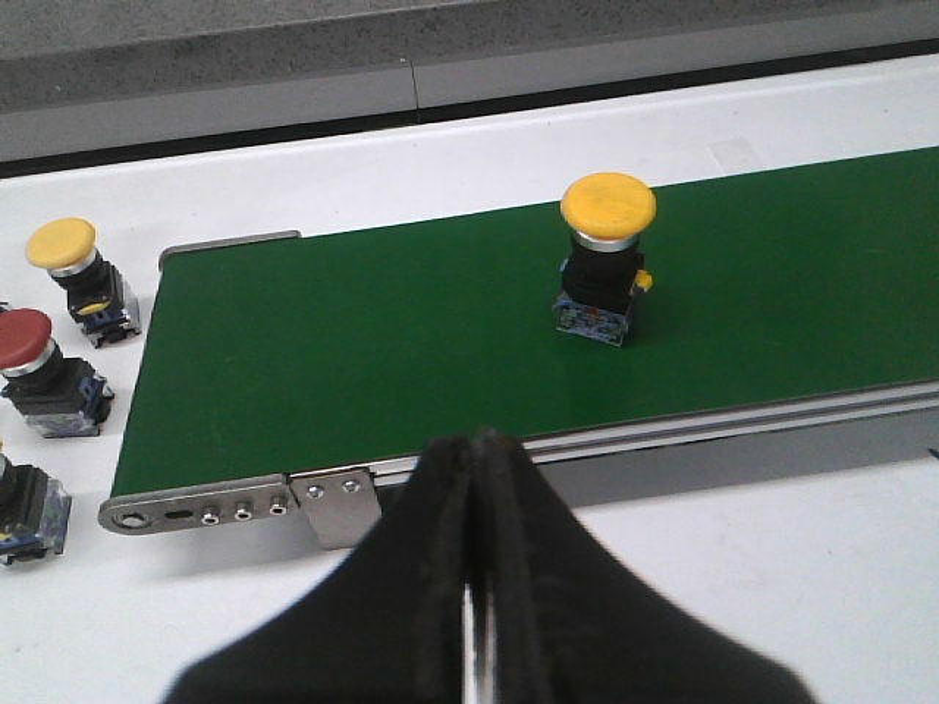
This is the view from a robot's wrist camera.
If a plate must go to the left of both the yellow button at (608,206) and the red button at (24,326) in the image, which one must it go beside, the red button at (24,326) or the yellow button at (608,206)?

the red button

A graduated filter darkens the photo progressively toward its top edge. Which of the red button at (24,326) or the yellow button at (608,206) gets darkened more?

the yellow button

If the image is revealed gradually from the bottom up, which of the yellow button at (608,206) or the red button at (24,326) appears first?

the red button

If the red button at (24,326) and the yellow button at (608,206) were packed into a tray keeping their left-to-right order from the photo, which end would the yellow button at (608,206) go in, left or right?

right

